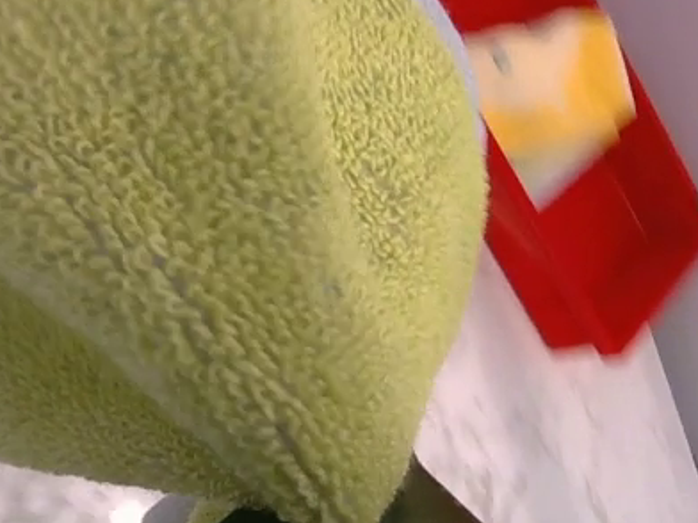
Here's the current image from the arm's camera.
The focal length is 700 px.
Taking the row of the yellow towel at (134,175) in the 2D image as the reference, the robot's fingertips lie below it.
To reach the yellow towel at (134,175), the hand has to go left.
